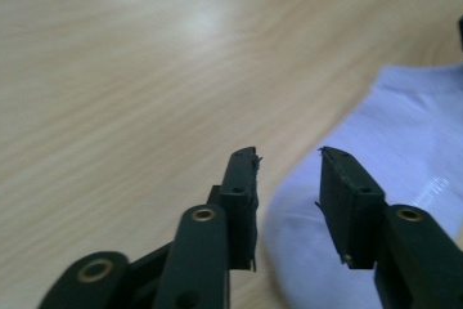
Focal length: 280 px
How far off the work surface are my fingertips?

4.0 cm

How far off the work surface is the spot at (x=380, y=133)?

0.0 cm

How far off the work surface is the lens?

14.0 cm

